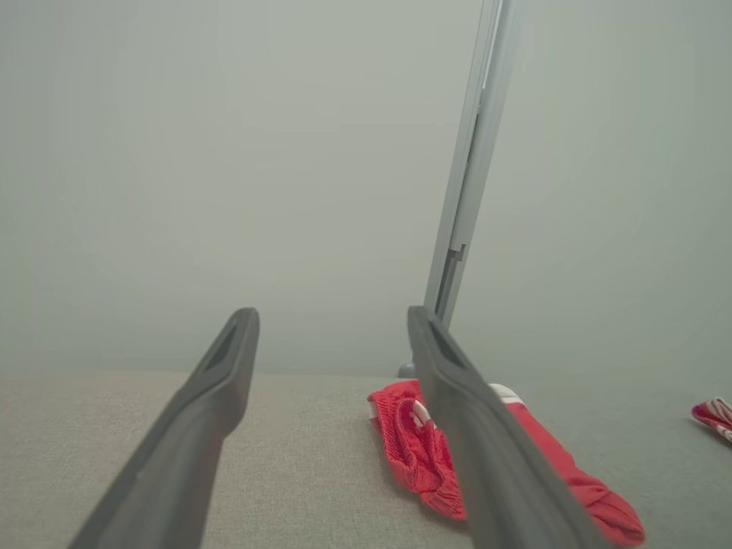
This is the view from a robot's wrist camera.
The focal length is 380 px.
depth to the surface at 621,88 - 28 inches.
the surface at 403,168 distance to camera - 26 inches.
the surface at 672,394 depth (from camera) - 22 inches.
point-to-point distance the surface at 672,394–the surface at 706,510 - 11 inches.
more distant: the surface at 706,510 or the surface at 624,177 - The surface at 624,177.
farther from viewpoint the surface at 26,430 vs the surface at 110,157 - The surface at 110,157.
